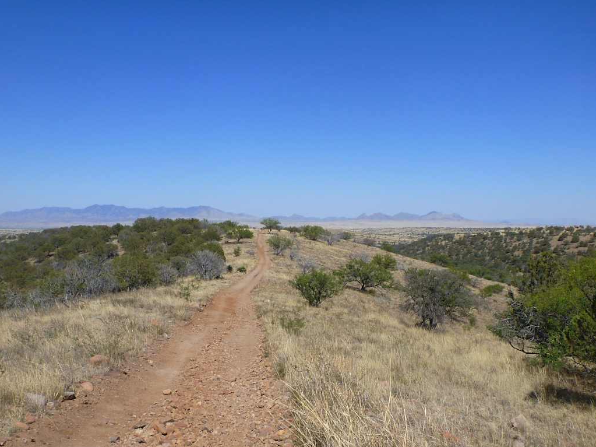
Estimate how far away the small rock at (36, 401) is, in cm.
523.2
